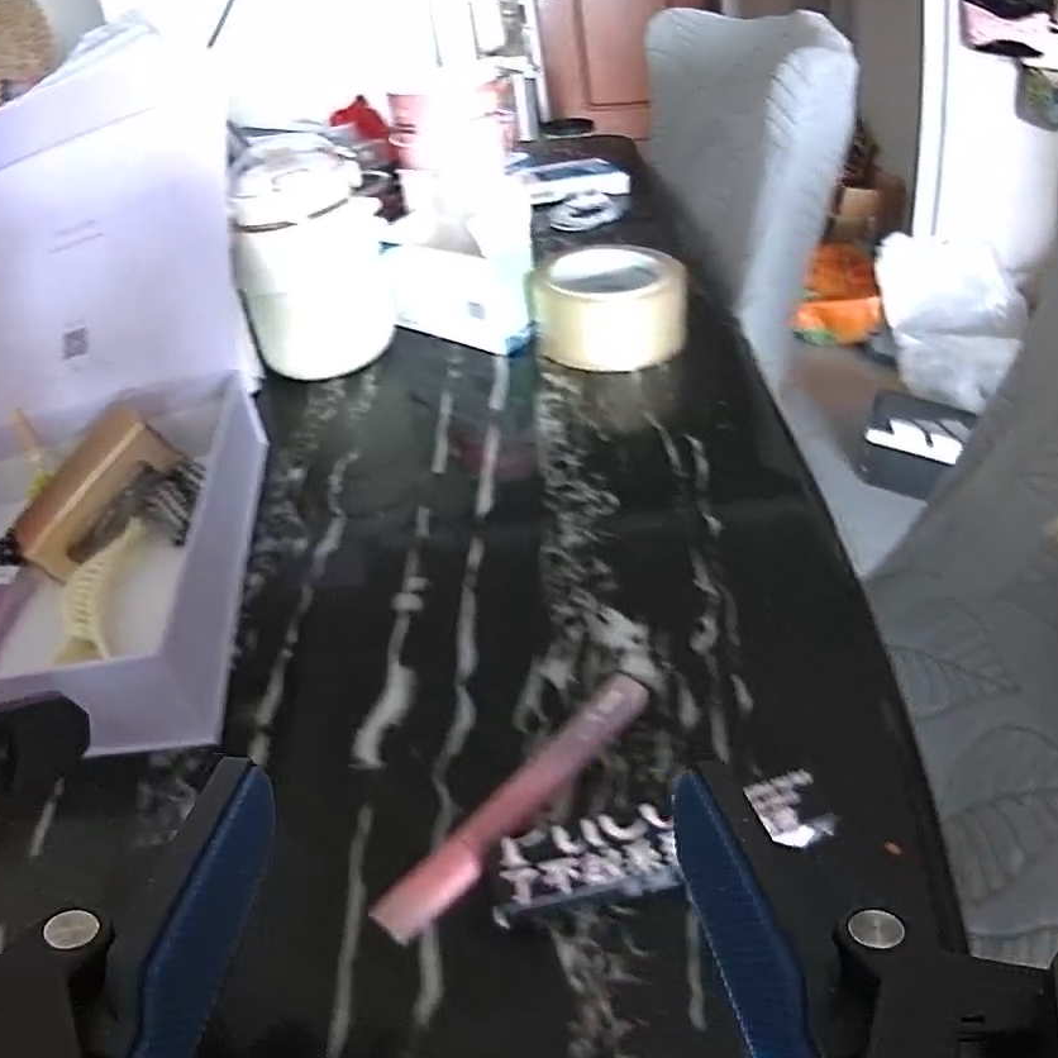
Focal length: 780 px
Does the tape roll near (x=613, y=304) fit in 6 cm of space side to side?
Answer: Nope
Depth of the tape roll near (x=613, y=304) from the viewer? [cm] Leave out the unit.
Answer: 45.6
